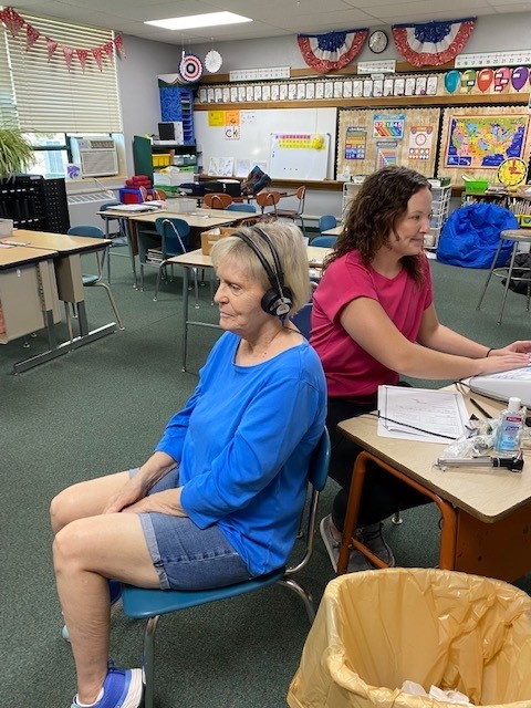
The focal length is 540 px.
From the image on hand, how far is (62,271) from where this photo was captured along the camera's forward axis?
142 inches

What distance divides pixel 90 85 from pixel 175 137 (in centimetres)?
150

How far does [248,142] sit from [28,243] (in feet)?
18.3

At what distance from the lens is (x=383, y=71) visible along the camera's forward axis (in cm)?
714

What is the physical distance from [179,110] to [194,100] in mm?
477

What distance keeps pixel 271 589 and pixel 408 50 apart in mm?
7132

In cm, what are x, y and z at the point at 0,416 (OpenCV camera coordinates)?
(-144, 34, 293)

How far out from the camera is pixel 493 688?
107 centimetres

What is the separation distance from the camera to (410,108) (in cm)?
712

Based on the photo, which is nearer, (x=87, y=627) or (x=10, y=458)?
(x=87, y=627)

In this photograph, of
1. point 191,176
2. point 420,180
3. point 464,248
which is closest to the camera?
point 420,180

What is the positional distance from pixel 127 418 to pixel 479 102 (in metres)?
6.17

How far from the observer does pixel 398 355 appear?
61.1 inches

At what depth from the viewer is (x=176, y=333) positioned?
4.23 meters

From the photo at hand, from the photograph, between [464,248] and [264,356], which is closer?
[264,356]

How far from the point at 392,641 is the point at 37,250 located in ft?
10.5

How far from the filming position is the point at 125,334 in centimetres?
420

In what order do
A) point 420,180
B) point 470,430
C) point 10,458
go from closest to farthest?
point 470,430 → point 420,180 → point 10,458

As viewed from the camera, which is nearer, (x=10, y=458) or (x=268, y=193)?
(x=10, y=458)

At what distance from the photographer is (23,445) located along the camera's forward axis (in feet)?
8.70

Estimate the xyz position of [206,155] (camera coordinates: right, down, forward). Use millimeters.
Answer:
(-975, -3271, 8891)

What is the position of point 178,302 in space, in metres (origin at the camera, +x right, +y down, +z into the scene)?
(-0.81, -0.48, 5.02)

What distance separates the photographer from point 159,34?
7.48 metres
